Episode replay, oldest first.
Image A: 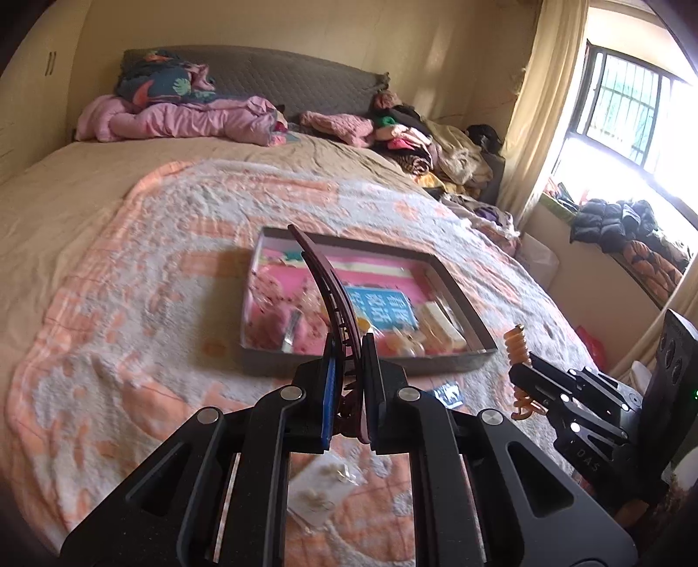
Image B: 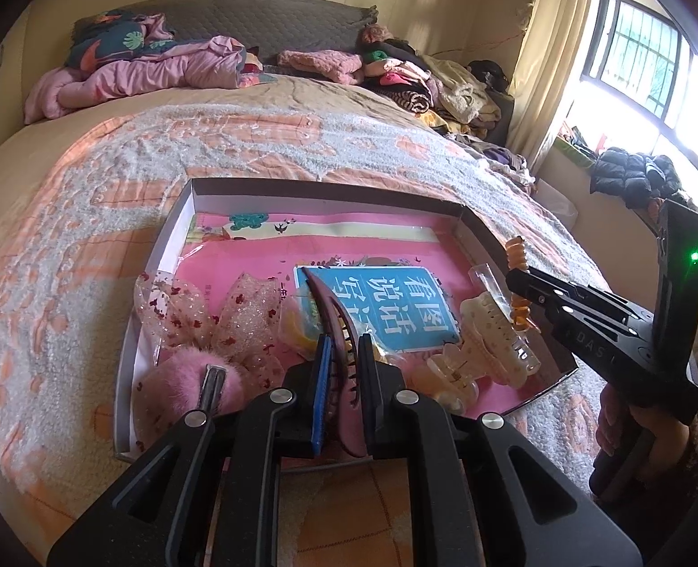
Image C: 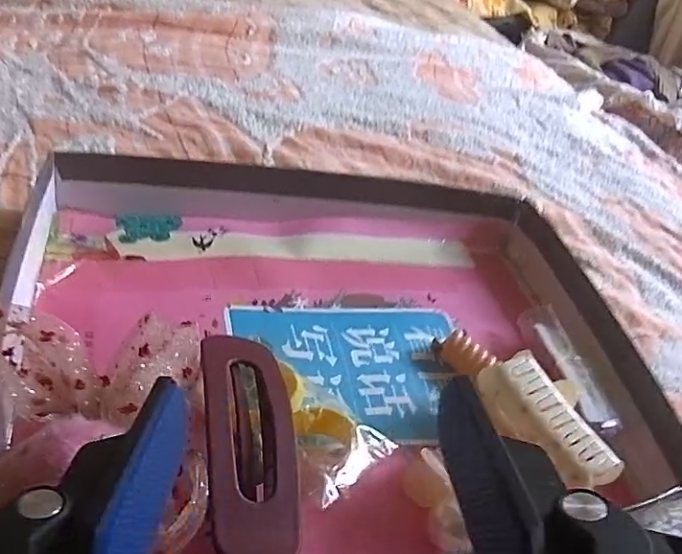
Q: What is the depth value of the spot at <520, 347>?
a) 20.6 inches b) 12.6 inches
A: b
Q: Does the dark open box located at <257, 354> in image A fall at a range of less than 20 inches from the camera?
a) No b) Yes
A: b
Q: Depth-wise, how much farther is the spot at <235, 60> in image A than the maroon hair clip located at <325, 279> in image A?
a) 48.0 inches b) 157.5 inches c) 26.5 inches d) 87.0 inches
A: a
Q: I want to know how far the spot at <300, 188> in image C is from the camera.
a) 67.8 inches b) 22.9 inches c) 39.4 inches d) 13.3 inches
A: d
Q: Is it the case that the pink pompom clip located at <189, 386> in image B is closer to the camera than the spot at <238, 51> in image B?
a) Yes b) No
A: a
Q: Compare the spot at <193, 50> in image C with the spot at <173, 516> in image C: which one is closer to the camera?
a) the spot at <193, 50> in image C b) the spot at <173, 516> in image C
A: b
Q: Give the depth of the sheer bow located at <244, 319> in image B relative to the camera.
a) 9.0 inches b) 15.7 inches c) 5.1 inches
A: c
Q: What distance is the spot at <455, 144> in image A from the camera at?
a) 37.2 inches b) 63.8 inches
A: b
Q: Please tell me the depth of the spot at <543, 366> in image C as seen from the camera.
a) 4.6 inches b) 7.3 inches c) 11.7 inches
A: c
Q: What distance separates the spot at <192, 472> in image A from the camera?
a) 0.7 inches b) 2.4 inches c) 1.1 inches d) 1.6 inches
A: d
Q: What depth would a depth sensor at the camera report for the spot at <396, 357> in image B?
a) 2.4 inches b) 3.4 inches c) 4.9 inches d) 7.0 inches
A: d
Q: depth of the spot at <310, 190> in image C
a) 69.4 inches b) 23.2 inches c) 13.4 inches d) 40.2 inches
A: c
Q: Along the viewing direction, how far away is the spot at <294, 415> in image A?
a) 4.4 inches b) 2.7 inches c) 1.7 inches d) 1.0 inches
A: b
